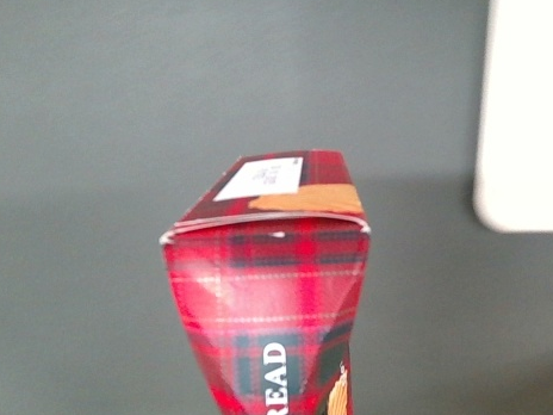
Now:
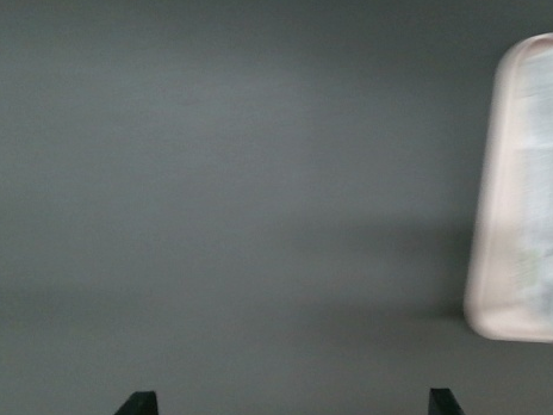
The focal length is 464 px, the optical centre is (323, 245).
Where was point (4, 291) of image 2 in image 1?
[24, 215]
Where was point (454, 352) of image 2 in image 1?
[468, 246]
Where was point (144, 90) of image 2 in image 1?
out of view
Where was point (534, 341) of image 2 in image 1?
[549, 230]
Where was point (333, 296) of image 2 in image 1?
hidden
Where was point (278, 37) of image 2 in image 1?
out of view
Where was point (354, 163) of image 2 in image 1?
[354, 56]
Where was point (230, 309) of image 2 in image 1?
hidden
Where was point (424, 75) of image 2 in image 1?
out of view
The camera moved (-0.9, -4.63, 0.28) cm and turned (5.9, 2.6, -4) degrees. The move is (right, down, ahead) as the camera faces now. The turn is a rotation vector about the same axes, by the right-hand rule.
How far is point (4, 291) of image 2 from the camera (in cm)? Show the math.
In image 1: (24, 215)
Lens distortion: small
Without the rotation = (24, 215) rotated by (-5.9, -2.6, 4) degrees = (-4, 241)
Disparity in y = 241 - 291 = -50 px
Pixels from centre = 241 - 245 = -4 px
Depth = (focal length * move down - pixels from centre * move ahead) / disparity = (464 * (-4.63) - (-4) * 0.28) / (-50) = (-2148.32 - (-1.12)) / (-50) = -2147.2 / (-50) = 42.9 cm
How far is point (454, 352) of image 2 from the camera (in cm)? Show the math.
In image 1: (468, 246)
Lens distortion: small
Without the rotation = (468, 246) rotated by (-5.9, -2.6, 4) degrees = (444, 303)
Disparity in y = 303 - 352 = -49 px
Pixels from centre = 303 - 245 = 58 px
Depth = (focal length * move down - pixels from centre * move ahead) / disparity = (464 * (-4.63) - 58 * 0.28) / (-49) = (-2148.32 - 16.24) / (-49) = -2164.56 / (-49) = 44.2 cm
